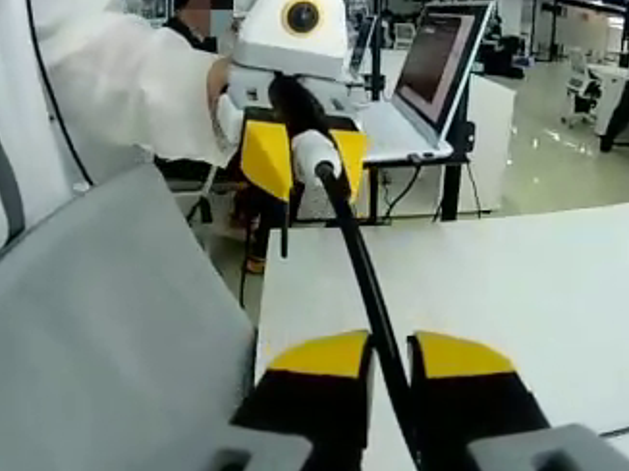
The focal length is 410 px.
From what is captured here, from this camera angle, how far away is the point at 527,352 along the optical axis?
16.54 inches

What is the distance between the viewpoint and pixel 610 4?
12.444 feet

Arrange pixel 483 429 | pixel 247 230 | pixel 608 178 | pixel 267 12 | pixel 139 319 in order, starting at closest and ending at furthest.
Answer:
1. pixel 483 429
2. pixel 267 12
3. pixel 139 319
4. pixel 247 230
5. pixel 608 178

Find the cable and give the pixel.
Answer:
[365,278]

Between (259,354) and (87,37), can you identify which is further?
(259,354)

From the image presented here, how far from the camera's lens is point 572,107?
392.3 cm

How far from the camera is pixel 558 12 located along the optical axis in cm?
416.3

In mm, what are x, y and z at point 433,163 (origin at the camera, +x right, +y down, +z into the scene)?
(181, -109, 596)

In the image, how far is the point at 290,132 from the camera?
224 mm

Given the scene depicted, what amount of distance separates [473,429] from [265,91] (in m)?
0.234

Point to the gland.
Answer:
[315, 155]

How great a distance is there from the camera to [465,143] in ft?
2.353

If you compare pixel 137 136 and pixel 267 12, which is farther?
pixel 137 136

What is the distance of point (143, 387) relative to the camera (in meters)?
0.309

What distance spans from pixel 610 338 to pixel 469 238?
11.79 inches

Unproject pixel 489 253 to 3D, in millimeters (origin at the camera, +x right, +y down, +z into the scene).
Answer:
(273, 36, 603)

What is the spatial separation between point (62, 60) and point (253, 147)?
0.238 metres

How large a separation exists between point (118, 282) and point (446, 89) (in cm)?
54.2

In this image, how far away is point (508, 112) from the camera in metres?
1.916
